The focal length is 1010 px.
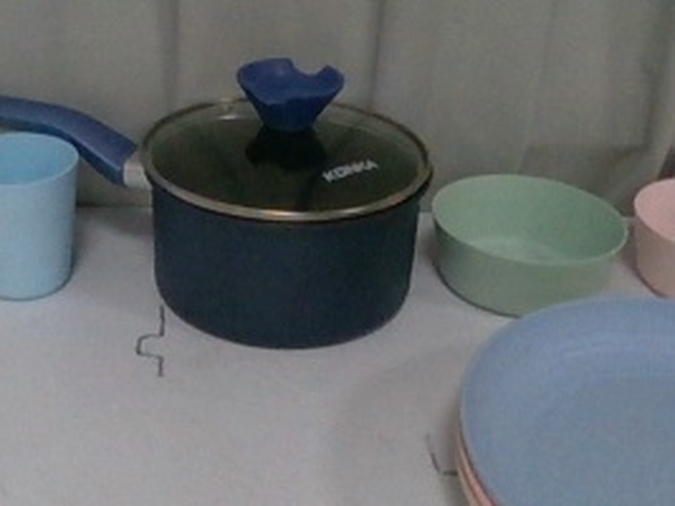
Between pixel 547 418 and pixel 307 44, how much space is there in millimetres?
277

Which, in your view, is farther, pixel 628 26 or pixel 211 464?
pixel 628 26

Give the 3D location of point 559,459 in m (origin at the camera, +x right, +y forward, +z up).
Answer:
(0.106, 0.498, -0.099)

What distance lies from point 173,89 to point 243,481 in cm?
28.1

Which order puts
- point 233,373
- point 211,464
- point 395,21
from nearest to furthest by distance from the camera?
1. point 211,464
2. point 233,373
3. point 395,21

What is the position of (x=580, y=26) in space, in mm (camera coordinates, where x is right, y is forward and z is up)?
(153, 670, 144)

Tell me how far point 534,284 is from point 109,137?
0.885 feet

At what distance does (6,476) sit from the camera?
46.3 cm

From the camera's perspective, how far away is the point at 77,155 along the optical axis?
592 mm

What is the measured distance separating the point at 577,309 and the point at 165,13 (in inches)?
11.92

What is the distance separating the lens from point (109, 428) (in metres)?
0.502

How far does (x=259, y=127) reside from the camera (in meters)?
0.606

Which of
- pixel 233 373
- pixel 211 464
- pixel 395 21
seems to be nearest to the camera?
pixel 211 464

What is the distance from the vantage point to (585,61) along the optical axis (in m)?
0.686

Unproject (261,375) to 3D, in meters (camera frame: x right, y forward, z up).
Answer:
(-0.042, 0.553, -0.067)

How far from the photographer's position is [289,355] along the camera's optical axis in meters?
0.573

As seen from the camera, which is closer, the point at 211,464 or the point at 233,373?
the point at 211,464

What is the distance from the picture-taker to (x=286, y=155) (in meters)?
0.576

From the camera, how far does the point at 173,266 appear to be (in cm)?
57.9

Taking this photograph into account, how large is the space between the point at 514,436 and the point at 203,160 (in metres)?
0.227

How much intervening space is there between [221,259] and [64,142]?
5.41 inches

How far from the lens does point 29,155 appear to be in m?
0.607

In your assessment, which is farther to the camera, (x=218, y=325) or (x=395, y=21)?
(x=395, y=21)
